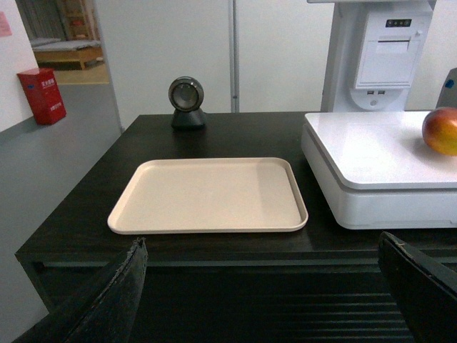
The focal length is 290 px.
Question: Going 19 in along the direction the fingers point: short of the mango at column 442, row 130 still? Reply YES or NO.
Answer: NO

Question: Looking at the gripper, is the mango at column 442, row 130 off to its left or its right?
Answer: right

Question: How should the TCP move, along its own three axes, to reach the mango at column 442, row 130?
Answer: 11.0 in to the right, then 2.9 in down, then 11.6 in forward

